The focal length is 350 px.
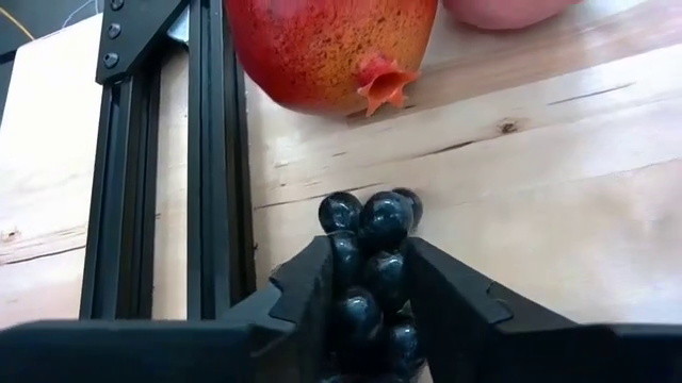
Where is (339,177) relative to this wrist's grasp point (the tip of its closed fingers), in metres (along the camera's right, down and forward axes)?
(-0.012, -0.027, 0.042)

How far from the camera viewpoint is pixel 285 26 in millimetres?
106

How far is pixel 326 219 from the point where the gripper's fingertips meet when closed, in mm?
25

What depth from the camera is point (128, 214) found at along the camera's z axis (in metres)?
0.160

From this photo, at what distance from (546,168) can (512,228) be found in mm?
26

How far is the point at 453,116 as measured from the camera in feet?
0.475

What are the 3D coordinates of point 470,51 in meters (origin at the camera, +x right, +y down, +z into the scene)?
(0.056, -0.063, 0.150)

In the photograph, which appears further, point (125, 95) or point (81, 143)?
point (81, 143)

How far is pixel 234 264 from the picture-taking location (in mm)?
141

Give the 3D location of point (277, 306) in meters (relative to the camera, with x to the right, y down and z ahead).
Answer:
(-0.012, 0.021, 0.063)

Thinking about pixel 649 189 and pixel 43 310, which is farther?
pixel 43 310

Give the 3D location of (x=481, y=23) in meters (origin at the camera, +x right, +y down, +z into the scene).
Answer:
(0.055, -0.068, 0.136)

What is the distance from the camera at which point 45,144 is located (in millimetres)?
215

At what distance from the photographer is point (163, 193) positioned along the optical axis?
0.171 meters

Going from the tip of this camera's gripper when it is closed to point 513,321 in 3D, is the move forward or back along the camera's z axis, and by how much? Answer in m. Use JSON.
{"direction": "back", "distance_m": 0.051}

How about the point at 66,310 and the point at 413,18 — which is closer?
the point at 413,18

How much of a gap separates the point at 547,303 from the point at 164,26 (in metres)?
0.218

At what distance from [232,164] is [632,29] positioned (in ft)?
0.562

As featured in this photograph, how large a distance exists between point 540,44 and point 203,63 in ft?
0.504

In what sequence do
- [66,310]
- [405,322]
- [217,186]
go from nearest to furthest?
[405,322]
[217,186]
[66,310]

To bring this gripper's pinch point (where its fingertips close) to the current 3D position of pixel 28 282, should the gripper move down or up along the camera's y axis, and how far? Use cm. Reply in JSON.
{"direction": "down", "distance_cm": 3.0}

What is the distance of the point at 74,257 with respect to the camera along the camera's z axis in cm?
18.4

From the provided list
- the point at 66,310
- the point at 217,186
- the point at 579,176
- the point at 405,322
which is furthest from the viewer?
the point at 66,310

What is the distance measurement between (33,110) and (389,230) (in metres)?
0.258

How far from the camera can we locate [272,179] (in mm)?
161

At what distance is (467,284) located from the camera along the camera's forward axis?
0.238 feet

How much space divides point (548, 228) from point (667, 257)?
0.035 metres
